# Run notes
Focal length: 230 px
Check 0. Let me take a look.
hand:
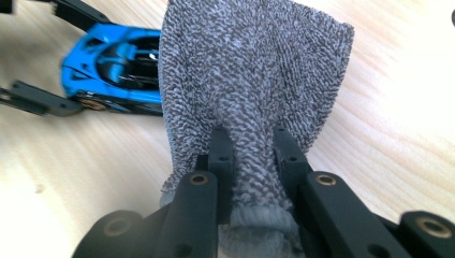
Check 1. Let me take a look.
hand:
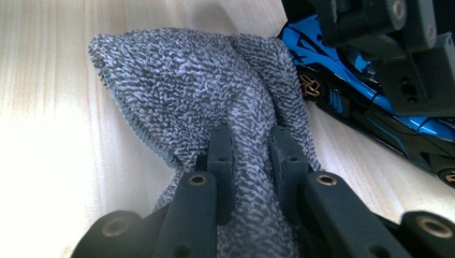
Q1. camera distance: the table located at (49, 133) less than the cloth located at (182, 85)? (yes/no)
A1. no

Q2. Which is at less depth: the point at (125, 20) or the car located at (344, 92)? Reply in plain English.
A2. It looks like the car located at (344, 92) is nearer.

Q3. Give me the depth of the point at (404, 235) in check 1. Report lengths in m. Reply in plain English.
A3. I'd say 0.054m.

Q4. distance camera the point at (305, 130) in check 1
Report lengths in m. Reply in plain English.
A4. Maybe 0.107m.

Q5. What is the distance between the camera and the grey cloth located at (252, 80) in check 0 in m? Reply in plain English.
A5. Its depth is about 0.108m.

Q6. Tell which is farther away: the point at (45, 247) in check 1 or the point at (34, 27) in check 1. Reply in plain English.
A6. The point at (34, 27) in check 1 sits farther back.

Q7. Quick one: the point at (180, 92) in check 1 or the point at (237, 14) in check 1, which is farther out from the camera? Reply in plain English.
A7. the point at (237, 14) in check 1

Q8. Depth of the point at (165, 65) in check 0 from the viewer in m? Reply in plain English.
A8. The point at (165, 65) in check 0 sits about 0.118m away.

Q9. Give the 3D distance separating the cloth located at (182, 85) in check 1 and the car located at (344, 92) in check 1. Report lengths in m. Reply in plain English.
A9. It comes to 0.083m.

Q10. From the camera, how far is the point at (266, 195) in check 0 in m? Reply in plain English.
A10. Estimated at 0.076m.

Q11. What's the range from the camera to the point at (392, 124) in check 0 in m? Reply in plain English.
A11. The camera is 0.179m from the point at (392, 124) in check 0.

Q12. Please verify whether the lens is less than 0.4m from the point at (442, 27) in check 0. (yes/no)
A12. yes

